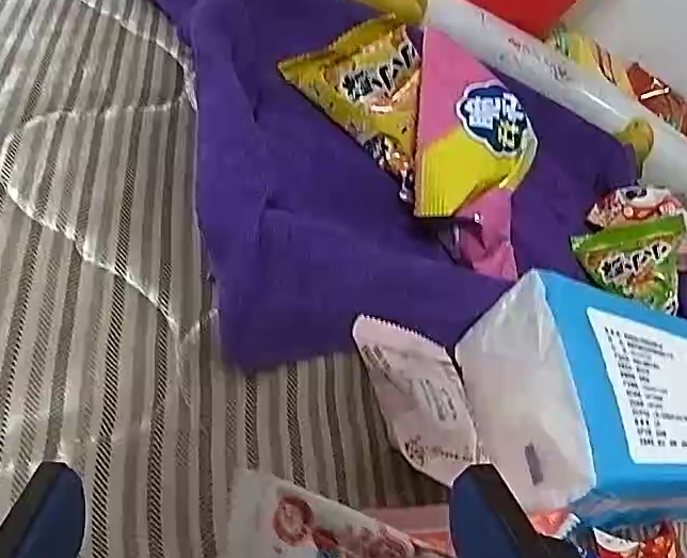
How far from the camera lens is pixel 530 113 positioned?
44.4 cm

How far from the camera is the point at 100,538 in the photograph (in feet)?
0.52

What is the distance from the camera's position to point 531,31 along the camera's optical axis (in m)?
0.47

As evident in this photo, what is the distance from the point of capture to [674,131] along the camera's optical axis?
526 millimetres

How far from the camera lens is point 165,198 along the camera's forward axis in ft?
0.81

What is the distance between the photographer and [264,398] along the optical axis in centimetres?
21.5

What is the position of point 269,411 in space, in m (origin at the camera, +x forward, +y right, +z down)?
(0.213, -0.024, 0.044)

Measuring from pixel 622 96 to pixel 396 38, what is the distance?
0.27 metres

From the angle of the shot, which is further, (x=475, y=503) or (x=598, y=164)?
(x=598, y=164)

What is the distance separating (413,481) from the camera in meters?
0.23

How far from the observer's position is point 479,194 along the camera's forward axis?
27.6 cm

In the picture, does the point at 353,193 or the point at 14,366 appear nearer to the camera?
the point at 14,366

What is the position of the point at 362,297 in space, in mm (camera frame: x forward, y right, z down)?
(232, 7, 6)

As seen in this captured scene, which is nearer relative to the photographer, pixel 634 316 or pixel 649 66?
pixel 634 316

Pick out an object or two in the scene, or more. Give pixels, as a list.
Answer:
- purple cloth (309,203)

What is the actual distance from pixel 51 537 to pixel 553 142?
1.443ft

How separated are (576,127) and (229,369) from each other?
0.36m

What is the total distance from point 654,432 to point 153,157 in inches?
8.84
